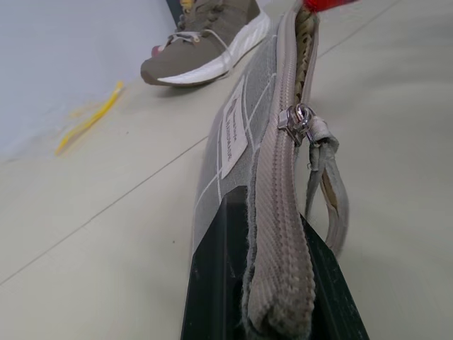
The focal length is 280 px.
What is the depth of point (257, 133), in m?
0.105
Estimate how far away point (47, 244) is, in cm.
24.8
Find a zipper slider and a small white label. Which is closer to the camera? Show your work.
Zipper slider: at (296, 118), depth: about 8.1 cm
Small white label: at (235, 142), depth: about 12.2 cm
Comparison: 8.1 < 12.2
Closer: zipper slider
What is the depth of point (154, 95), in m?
0.470
